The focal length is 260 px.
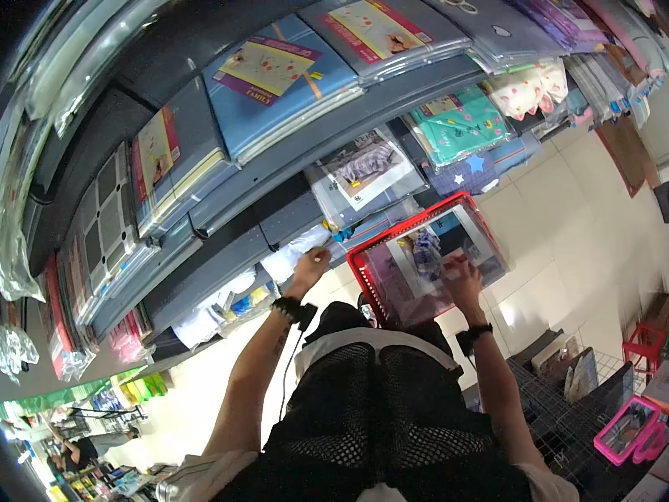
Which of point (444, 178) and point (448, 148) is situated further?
point (444, 178)

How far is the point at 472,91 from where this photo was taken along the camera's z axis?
0.607m

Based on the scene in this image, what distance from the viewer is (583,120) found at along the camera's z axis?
1.047 meters

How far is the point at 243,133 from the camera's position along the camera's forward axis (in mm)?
371

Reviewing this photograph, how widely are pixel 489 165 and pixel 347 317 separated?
2.800ft

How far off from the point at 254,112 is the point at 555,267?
2.015m

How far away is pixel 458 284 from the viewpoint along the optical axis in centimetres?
61.5

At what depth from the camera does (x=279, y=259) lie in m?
1.032

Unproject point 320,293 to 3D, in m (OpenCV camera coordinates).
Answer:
(-0.082, 0.247, 1.485)

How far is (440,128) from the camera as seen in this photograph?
60.5 cm

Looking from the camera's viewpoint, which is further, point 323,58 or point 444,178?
point 444,178

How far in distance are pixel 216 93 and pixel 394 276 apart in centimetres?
66.7

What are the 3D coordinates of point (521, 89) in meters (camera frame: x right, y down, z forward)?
(0.575, -0.515, 0.523)

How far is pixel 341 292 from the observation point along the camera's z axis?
4.978 ft

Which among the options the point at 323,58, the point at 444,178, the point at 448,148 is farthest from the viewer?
the point at 444,178

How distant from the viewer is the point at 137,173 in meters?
0.415

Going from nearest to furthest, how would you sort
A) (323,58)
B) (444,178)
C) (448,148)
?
(323,58)
(448,148)
(444,178)

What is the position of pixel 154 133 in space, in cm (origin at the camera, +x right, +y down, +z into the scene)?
(-39.7, -25.4, 41.4)

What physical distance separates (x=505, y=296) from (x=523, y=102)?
121.2 centimetres

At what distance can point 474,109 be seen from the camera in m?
0.598

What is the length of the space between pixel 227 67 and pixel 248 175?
0.827 ft

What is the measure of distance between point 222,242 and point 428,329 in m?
0.743
